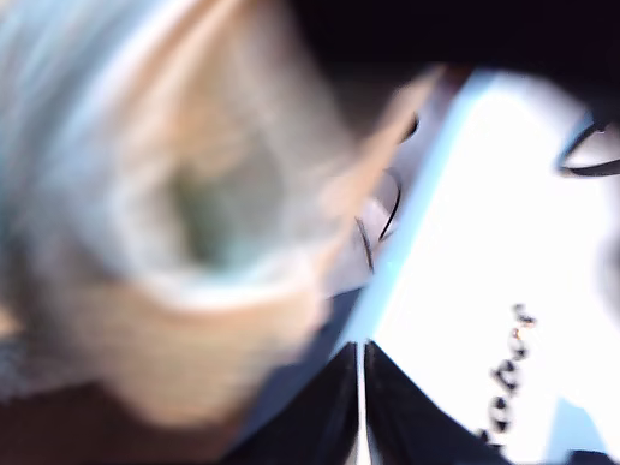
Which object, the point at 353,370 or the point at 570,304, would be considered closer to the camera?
the point at 353,370

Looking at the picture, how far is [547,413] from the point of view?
24.1cm

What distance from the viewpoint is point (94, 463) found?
124 millimetres

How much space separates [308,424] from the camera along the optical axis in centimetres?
9.1

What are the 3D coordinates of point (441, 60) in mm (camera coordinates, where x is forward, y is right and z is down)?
(71, 17, -22)

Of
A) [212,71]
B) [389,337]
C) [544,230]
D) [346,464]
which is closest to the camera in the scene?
[212,71]

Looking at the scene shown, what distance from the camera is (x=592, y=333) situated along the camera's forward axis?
0.925ft

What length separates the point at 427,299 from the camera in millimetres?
204

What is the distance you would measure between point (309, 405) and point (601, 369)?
24.4cm

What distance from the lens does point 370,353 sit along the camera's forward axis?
0.399ft

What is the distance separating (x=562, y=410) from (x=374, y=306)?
0.428 feet

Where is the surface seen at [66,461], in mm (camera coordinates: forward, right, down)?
(121, -53, 50)

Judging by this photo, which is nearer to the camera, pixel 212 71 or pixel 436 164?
pixel 212 71

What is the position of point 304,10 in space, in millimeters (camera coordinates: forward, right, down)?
(74, -1, -30)

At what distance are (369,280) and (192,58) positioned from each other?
0.124 m

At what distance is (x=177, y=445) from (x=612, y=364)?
0.253 metres

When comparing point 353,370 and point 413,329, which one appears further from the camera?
point 413,329

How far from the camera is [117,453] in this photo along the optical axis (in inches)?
5.03

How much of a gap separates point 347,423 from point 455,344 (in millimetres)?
119

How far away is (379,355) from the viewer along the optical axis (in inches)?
4.74

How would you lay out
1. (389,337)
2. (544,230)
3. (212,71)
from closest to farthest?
(212,71), (389,337), (544,230)

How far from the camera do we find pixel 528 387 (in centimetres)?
23.5
